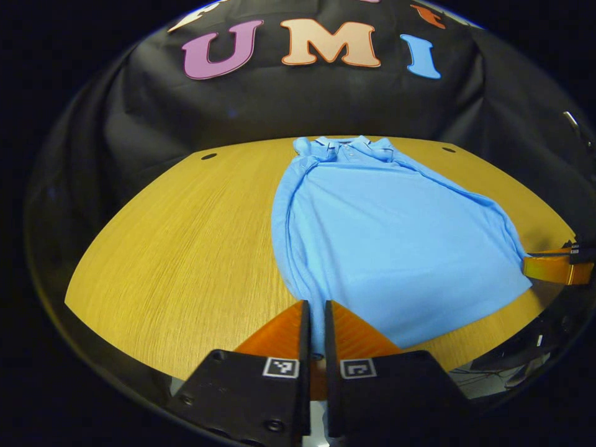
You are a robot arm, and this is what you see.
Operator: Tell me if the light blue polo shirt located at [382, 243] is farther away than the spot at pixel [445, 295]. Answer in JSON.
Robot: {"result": true}
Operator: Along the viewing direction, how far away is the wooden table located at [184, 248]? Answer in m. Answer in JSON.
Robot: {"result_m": 0.210}
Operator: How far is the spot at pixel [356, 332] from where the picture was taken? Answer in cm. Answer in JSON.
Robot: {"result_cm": 9.2}
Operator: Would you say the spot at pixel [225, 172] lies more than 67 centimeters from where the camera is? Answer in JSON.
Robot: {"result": false}
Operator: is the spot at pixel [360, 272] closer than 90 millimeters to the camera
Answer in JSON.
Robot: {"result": false}
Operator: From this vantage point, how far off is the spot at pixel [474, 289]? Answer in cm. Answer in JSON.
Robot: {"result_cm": 12.0}
